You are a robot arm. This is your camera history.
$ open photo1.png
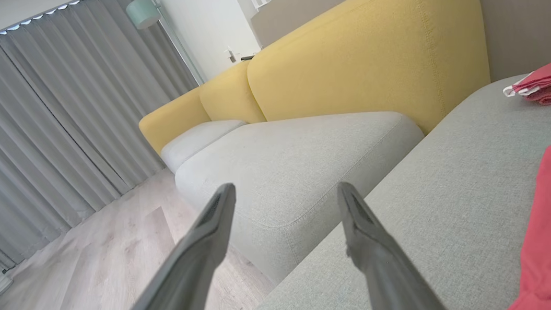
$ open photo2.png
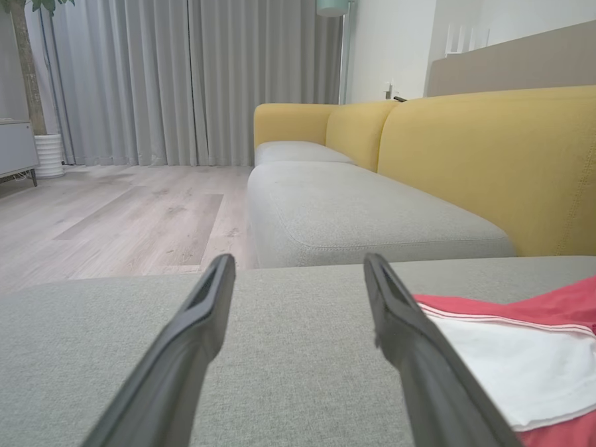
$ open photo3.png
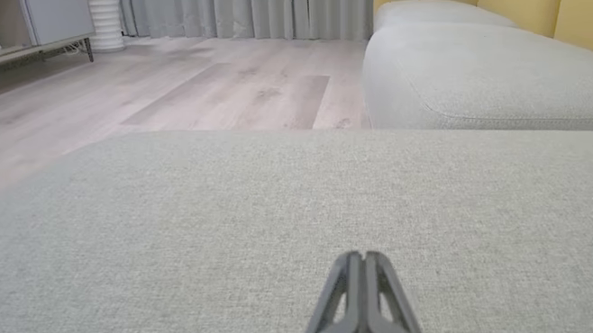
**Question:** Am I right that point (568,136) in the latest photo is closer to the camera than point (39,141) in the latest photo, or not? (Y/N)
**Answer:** Y

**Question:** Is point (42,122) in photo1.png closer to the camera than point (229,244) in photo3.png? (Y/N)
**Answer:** N

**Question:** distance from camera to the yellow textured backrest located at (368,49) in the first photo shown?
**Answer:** 2.5 feet

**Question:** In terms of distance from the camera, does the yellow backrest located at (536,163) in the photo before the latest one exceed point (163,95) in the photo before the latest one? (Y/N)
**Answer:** N

